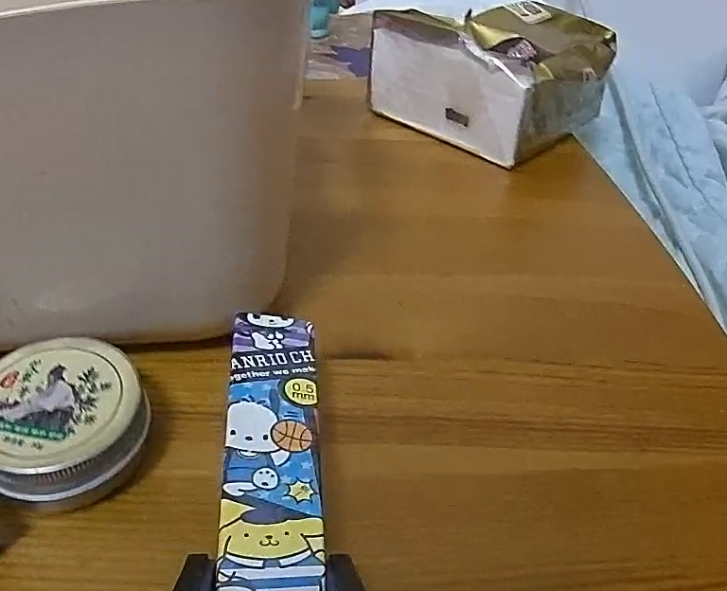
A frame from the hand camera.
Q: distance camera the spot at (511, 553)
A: 17.8 cm.
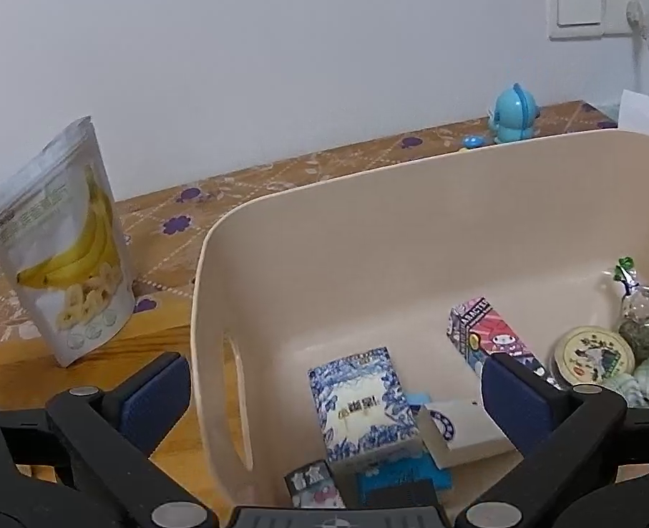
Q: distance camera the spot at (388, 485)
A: 24.8 cm.
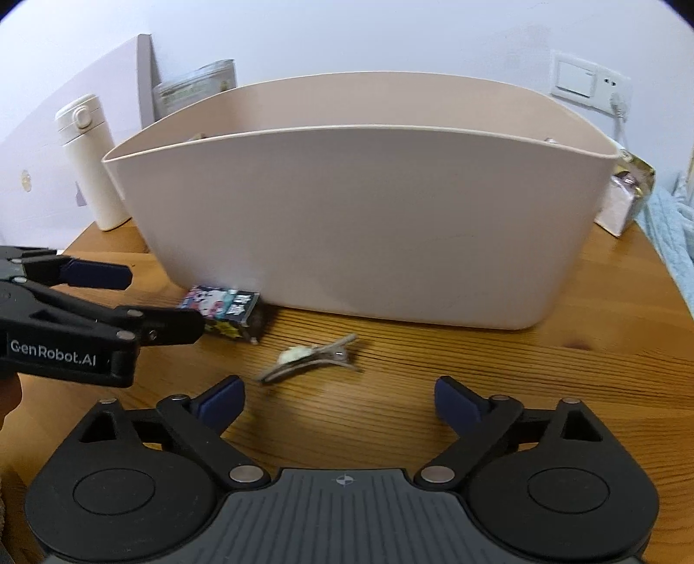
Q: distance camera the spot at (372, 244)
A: 13.9 cm.
